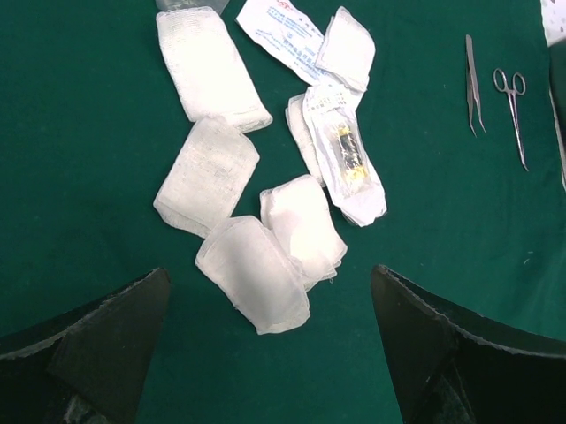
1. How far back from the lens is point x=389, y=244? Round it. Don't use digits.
eleven inches
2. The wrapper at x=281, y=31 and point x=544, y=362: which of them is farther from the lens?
the wrapper at x=281, y=31
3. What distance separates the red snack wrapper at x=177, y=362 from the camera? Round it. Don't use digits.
no red snack wrapper visible
